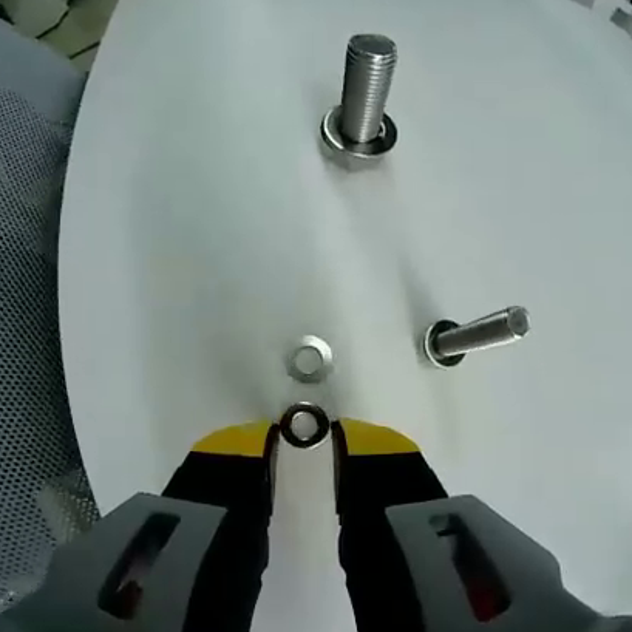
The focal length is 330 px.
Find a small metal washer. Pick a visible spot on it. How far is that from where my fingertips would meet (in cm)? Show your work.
Where the fingertips would meet: pixel (320, 414), depth ≈ 12.8 cm
Small metal washer: pixel (309, 346), depth ≈ 13.1 cm
Forward = object depth − fingertip depth = 13.1 − 12.8 = 0.3 cm
Right of the fingertips ≈ -0.5 cm
Down from the fingertips ≈ -2.9 cm
Distance = √(forward² + right² + down²) = √(0.3² + (-0.5)² + (-2.9)²) = 3.0 cm
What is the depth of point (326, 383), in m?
0.13
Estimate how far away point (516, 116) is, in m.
0.17
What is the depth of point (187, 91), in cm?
17.8
